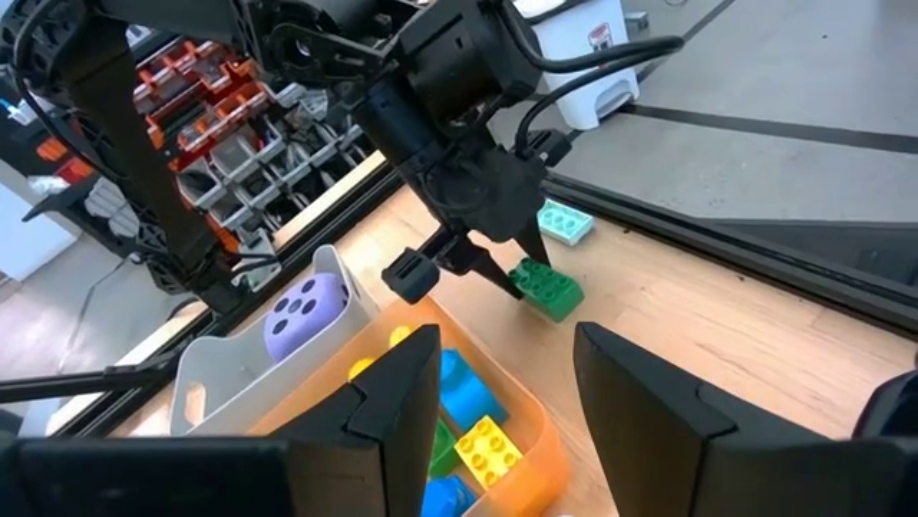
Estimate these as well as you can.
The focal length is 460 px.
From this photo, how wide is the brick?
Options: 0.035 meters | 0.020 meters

0.035 meters

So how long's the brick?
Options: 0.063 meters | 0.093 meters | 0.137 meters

0.063 meters

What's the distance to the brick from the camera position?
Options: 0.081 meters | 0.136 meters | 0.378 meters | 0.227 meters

0.378 meters

